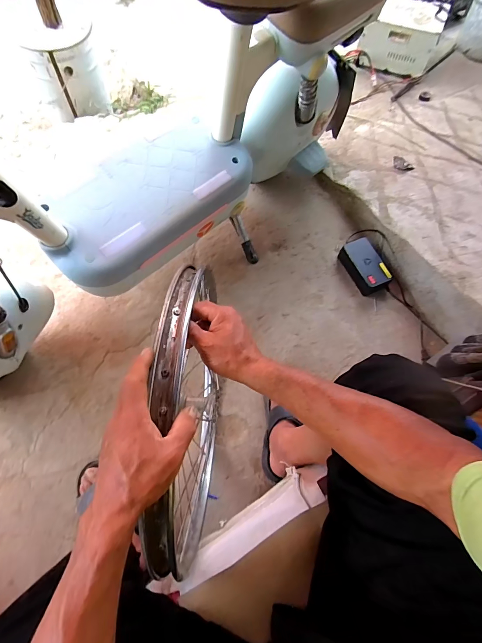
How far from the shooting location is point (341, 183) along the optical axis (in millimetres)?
1078

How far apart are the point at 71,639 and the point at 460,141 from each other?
1608mm

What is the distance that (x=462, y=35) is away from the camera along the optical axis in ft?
4.662

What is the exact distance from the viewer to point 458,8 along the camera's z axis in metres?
1.477

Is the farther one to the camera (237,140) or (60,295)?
(60,295)

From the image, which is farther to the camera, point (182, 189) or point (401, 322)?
point (401, 322)

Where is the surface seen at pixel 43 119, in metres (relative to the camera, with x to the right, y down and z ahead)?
(-0.897, -0.917, 1.439)

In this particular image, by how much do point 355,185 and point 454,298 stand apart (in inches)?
18.87

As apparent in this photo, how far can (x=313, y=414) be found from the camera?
1.194 ft

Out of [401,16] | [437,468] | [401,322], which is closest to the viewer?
[437,468]

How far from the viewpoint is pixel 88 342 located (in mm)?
891

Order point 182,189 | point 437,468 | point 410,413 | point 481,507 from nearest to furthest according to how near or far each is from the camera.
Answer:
point 481,507, point 437,468, point 410,413, point 182,189

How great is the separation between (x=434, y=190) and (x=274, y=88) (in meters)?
0.626

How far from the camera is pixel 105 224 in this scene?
66.9 cm

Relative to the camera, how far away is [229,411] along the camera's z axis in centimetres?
85.0

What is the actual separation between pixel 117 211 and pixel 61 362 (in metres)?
0.457

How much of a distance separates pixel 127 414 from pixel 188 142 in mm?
687

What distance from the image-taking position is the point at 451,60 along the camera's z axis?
4.728ft

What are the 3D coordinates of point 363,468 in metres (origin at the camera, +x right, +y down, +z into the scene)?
(0.133, 0.159, 0.345)

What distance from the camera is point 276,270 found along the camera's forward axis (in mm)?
1004

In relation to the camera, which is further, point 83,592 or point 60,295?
point 60,295

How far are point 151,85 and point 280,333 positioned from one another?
126.5 centimetres

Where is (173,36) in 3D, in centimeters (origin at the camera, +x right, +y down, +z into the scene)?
(-35.6, -150.4, 167.2)
